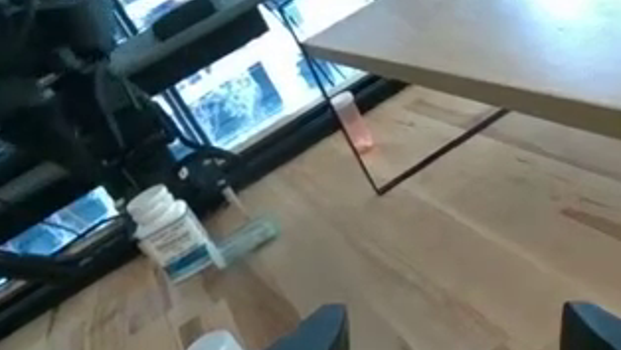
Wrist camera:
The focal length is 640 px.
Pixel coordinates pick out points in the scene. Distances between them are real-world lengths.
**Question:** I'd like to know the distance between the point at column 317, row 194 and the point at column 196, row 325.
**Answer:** Roughly 181 mm.

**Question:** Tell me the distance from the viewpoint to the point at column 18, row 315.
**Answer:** About 736 mm.

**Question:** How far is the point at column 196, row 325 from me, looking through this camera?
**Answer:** Somewhere near 533 mm.

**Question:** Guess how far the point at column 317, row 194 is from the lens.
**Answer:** The camera is 644 mm from the point at column 317, row 194.

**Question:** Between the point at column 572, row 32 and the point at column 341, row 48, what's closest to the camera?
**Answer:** That's the point at column 572, row 32.

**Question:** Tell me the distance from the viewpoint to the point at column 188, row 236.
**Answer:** The depth is 626 mm.

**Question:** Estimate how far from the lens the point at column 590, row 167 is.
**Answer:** 443 mm.

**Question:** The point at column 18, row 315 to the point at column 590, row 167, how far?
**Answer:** approx 614 mm

